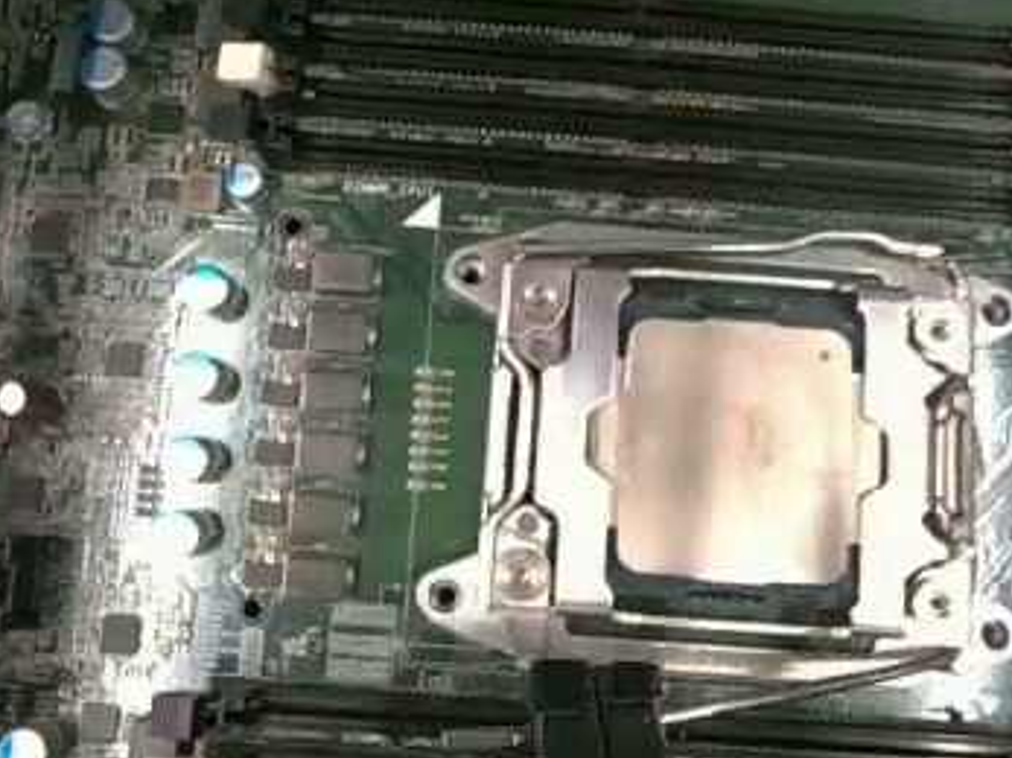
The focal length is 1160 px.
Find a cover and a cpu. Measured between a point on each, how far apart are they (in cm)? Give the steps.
Cover: pixel (555, 435), depth ≈ 19.5 cm
Cpu: pixel (736, 447), depth ≈ 19.3 cm
Gap in the image plane ≈ 3.0 cm
Depth gap = 19.5 - 19.3 = 0.2 cm
Straight-line distance = sqrt(gap in the image plane^2 + depth gap^2) = sqrt(3.0^2 + 0.2^2) = 3.0 cm
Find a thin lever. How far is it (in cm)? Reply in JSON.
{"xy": [832, 683], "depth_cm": 19.2}
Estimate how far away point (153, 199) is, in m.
0.205
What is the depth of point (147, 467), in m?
0.197
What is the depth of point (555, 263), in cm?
20.3
